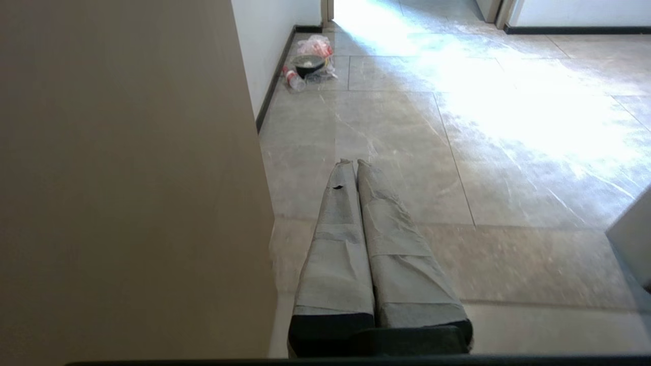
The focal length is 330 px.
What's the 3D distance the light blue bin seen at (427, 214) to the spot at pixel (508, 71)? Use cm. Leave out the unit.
not in the image
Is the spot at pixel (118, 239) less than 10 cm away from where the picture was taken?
nope
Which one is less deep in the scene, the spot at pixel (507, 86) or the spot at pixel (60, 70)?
spot at pixel (60, 70)
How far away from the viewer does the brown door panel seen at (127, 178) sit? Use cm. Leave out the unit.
26.2
